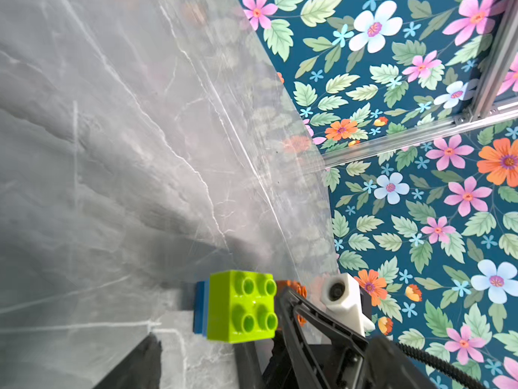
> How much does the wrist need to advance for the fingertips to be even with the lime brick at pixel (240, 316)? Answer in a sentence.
Along the gripper's pointing direction, the lime brick at pixel (240, 316) lies ahead of the fingertips by 2.1 cm.
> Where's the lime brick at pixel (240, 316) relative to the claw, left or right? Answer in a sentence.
Compared with the jaws, the lime brick at pixel (240, 316) is off to the left.
